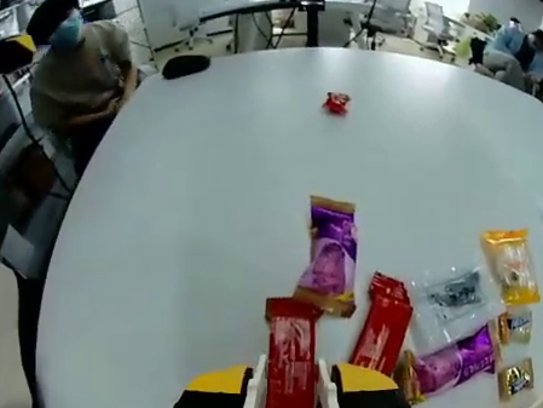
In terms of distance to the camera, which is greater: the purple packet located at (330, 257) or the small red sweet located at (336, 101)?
The small red sweet

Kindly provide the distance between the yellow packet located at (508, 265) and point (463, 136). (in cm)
20.0 cm

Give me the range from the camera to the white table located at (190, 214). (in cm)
20.9 cm

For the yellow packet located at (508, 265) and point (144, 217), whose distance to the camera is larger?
Point (144, 217)

